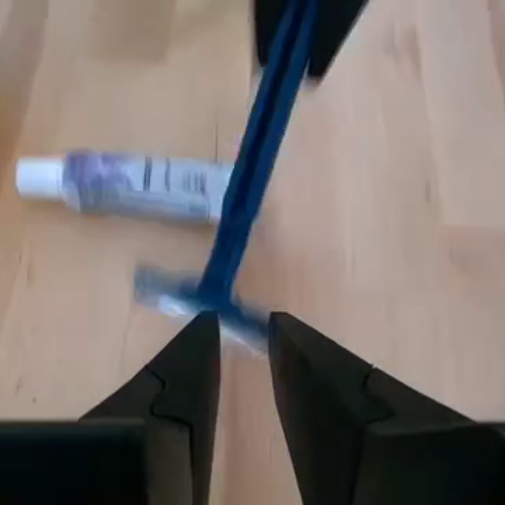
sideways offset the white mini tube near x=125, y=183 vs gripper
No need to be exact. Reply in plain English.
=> Roughly 0.04 metres to the left.
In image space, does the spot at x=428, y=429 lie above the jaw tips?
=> No.
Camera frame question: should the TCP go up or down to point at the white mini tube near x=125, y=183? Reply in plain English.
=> Needs to go up.
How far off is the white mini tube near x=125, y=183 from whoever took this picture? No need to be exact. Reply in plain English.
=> I'd estimate 0.19 metres.
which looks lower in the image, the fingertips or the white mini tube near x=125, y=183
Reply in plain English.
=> The fingertips are lower in the image.
